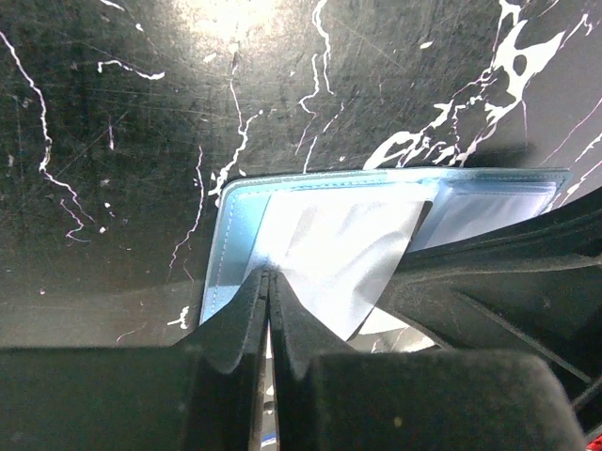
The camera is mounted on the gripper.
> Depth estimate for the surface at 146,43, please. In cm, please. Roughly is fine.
Approx. 8cm
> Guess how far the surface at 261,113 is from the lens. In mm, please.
Approx. 103mm
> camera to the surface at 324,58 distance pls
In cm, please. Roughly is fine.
Approx. 10cm
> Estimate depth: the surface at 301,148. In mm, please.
Approx. 119mm
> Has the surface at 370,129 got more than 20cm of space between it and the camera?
No
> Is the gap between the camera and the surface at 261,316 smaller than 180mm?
Yes
